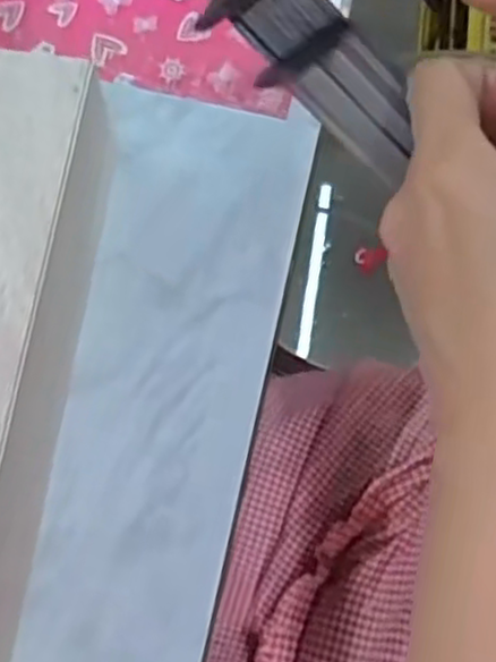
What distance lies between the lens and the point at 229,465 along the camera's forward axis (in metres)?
0.404

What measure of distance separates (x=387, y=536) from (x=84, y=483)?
169 mm

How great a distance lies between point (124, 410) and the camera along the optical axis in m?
0.401

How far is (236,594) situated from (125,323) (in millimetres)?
192

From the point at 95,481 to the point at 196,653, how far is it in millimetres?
87

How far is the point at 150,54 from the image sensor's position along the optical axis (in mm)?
462

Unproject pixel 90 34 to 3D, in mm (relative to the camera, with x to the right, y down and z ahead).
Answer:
(-95, -177, 466)

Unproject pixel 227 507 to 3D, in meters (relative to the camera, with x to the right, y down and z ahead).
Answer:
(-0.010, 0.082, 0.401)

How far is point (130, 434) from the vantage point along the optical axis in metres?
0.399

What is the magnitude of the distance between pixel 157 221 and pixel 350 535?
7.75 inches

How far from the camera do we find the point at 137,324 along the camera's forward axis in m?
0.414

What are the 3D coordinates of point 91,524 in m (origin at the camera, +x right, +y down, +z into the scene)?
(-0.072, 0.087, 0.389)

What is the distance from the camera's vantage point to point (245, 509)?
0.516 m

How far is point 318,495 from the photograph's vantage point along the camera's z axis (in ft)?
1.515

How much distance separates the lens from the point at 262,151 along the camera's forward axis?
0.429 m

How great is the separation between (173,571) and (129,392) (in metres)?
0.084

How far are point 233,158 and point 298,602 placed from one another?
23.7 cm

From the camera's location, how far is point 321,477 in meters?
0.468
